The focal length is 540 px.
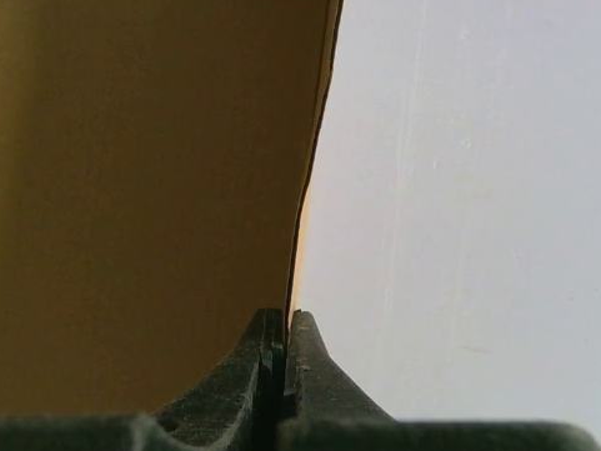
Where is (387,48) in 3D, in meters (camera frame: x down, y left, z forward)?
(-0.172, -0.085, 0.536)

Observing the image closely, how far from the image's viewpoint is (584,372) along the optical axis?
469mm

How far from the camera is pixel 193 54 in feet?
0.527

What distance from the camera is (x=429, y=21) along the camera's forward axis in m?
0.531

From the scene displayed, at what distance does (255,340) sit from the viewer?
11.3 cm

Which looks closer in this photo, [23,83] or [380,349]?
[23,83]

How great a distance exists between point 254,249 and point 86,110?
6.5 centimetres

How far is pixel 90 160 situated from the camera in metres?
0.163

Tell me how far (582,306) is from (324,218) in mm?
248

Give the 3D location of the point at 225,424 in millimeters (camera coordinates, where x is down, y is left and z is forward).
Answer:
(27, 10, 72)

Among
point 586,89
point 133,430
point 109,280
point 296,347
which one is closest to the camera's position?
point 133,430

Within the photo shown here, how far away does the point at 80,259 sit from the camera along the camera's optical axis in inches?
6.42

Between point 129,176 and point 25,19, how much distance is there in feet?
0.186

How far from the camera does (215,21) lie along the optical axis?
16.0 centimetres

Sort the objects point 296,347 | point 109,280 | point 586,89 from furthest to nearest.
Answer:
point 586,89 → point 109,280 → point 296,347

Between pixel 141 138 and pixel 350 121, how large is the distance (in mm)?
394

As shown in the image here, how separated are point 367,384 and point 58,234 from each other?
1.331ft

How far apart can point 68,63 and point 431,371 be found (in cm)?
43.6

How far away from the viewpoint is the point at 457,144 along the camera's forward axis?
0.518m

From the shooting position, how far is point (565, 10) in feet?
1.635

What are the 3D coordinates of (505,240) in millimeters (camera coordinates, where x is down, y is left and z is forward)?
(14, -190, 500)

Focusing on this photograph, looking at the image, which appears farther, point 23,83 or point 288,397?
point 23,83

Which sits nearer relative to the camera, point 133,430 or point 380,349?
point 133,430
